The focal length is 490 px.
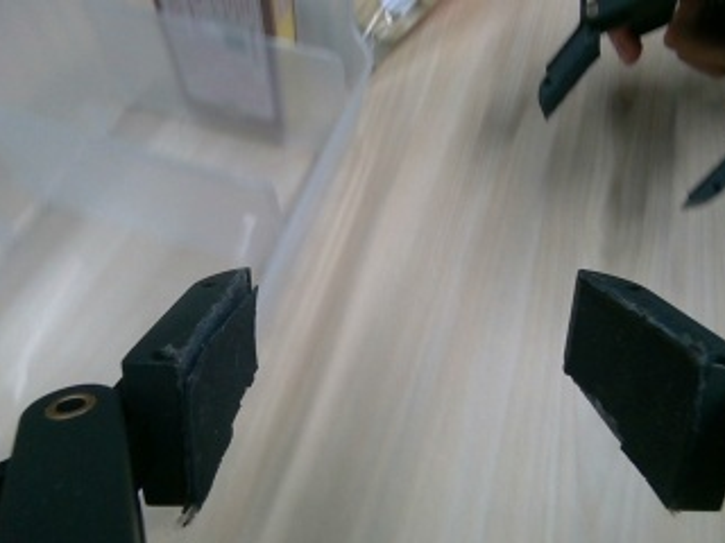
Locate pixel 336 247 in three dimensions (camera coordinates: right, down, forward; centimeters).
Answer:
(-1.2, -1.1, 23.5)

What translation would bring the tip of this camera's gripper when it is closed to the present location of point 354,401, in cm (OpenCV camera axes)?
(-1.4, 4.5, 8.3)

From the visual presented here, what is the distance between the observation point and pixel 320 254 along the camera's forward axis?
23.3 cm

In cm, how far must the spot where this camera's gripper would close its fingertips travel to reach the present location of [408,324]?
10.4

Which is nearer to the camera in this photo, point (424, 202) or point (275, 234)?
point (275, 234)

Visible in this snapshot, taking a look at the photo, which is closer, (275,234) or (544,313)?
(275,234)

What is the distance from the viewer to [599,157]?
278mm

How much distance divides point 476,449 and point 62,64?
0.822ft

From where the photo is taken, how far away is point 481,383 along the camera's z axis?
204 mm

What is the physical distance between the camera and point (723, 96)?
31.5 centimetres

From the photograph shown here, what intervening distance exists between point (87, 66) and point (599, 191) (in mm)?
271

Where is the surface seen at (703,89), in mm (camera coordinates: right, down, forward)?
(224, -120, 317)

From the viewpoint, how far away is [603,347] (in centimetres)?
8.8

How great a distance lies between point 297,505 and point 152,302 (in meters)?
0.105

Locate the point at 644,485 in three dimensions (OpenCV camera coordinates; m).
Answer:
(0.109, 0.082, 0.186)

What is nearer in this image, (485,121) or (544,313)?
(544,313)

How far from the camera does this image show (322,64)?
0.736ft

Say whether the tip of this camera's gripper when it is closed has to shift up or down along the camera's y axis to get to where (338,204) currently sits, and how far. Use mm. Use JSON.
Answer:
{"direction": "up", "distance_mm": 41}

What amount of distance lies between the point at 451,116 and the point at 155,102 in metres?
0.168

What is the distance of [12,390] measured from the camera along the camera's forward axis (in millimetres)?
191

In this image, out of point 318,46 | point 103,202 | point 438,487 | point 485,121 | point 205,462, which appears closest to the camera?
point 205,462

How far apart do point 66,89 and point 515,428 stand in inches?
10.01

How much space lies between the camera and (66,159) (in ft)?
0.656

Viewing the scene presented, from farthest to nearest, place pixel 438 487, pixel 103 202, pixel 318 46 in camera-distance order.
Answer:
pixel 318 46 → pixel 103 202 → pixel 438 487

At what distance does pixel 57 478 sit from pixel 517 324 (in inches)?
7.69

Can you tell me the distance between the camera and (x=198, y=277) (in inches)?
8.72

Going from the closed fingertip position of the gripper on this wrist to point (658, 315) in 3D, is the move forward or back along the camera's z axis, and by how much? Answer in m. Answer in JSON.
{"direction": "back", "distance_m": 0.036}
